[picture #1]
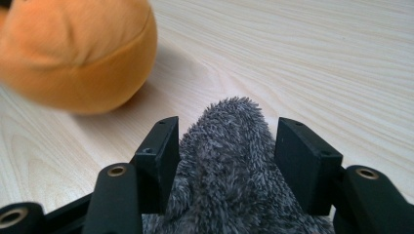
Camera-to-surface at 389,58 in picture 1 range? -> ~22.2 cm.
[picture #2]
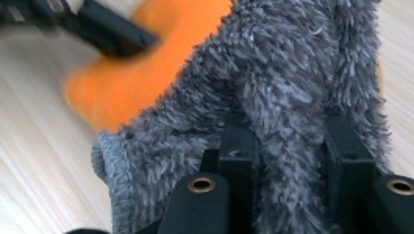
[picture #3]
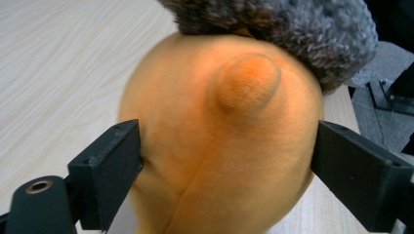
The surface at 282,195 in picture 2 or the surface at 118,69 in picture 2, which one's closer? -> The surface at 282,195 in picture 2.
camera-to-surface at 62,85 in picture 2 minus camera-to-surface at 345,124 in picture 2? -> ~14.4 cm.
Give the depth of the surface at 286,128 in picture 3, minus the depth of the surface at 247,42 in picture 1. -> -18.8 cm.
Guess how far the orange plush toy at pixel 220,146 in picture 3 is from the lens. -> ~7.6 cm.
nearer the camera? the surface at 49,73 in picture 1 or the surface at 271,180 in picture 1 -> The surface at 271,180 in picture 1.
